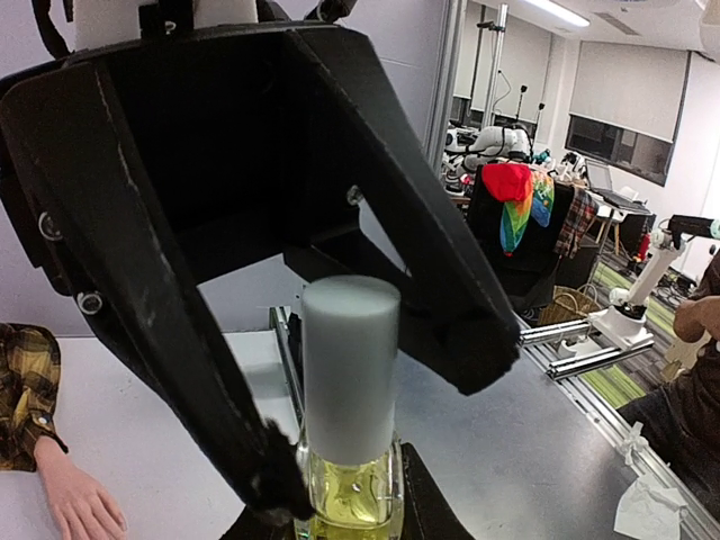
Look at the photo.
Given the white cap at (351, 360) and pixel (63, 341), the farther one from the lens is pixel (63, 341).
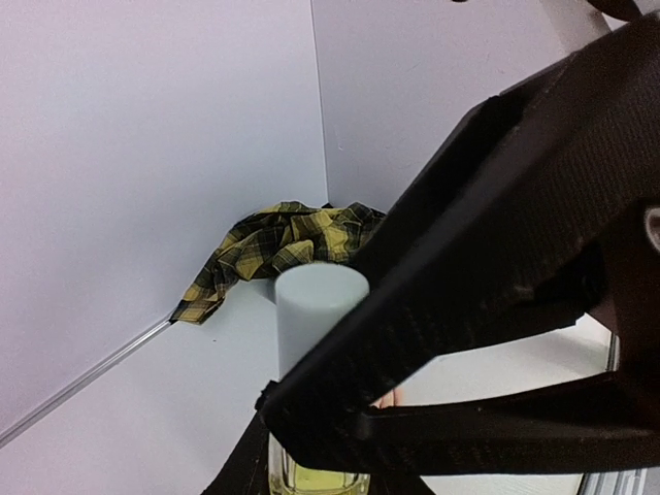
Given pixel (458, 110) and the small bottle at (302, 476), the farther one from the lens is pixel (458, 110).
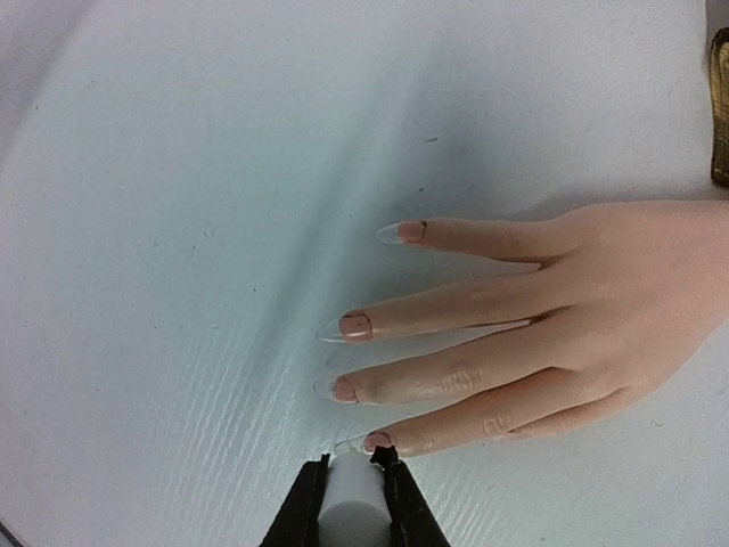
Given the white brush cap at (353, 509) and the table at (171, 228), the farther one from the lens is the table.
